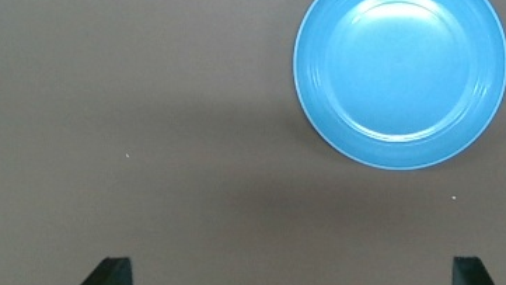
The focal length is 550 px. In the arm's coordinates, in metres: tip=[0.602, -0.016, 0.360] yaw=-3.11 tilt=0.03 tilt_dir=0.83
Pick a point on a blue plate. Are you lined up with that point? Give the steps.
Blue plate: at (400, 58)
Going straight down, the gripper lands at: (325, 88)
Offset right in the image ≈ 0.072 m
Offset up in the image ≈ 0.027 m
Image right, in the arm's axes = (cos(yaw), sin(yaw)) = (cos(-3.11), sin(-3.11)) = (-1.000, -0.032)
Image up, in the arm's axes = (-sin(yaw), cos(yaw)) = (0.032, -1.000)
Move = offset right × image right + offset up × image up = 0.072 × (-1.000, -0.032) + 0.027 × (0.032, -1.000) = (-0.071, -0.029) m
New position = tip + move = (0.602, -0.016) + (-0.071, -0.029) = (0.531, -0.045) m
Distance to move = √((-0.071)² + (-0.029)²) = 0.077 m
Lined up (within 0.02 m)? 0.077 ≥ 0.02, so no
